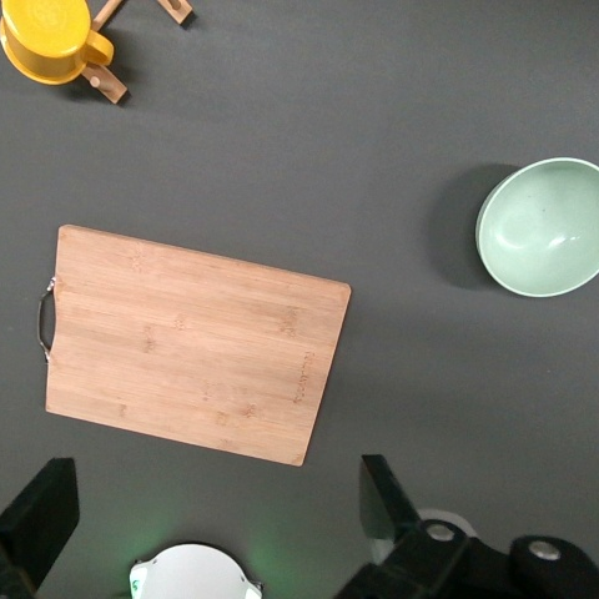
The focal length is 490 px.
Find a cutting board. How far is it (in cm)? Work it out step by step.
Location: (187, 346)
Opposite edges: (57, 317), (327, 376)
Size in the image = sqrt((327 - 57)**2 + (376 - 317)**2) = 276 px
Real size ~ 32.4 cm
Depth = focal length * real size / size in the image = 490 * 32.4 / 276 = 57.5 cm
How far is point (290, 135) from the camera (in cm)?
50.2
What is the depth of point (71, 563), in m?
0.682
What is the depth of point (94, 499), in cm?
64.8
